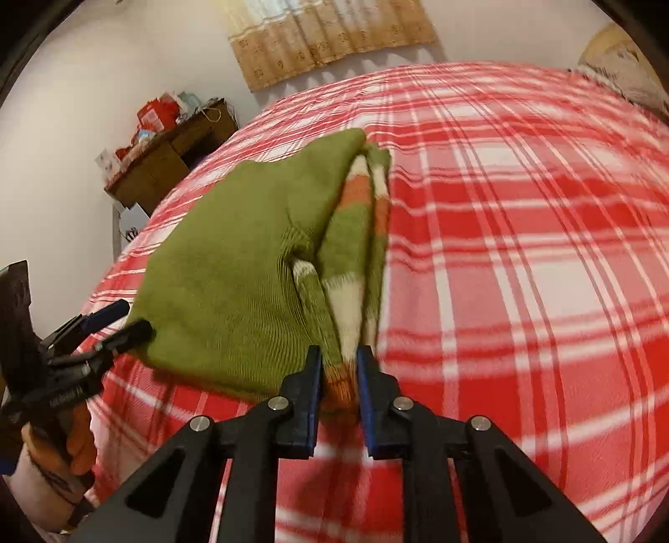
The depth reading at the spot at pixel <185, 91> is 1.566 meters.
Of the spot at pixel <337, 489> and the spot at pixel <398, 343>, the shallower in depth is the spot at pixel <337, 489>.
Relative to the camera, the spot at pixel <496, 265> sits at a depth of 0.125 meters.
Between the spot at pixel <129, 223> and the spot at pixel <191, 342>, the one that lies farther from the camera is the spot at pixel <129, 223>.
